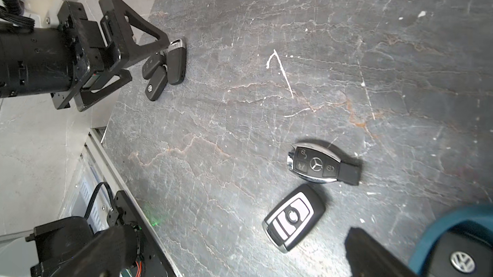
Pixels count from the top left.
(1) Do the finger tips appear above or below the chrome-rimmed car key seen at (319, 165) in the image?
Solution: In the image, the finger tips are below the chrome-rimmed car key seen at (319, 165).
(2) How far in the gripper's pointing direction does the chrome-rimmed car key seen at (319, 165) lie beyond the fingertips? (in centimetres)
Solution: Approximately 12.4 centimetres.
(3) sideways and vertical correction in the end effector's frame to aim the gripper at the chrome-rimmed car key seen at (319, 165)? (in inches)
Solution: It's 3.3 inches to the right and 2.7 inches down.
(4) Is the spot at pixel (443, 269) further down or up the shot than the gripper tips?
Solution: The spot at pixel (443, 269) is further down in the shot.
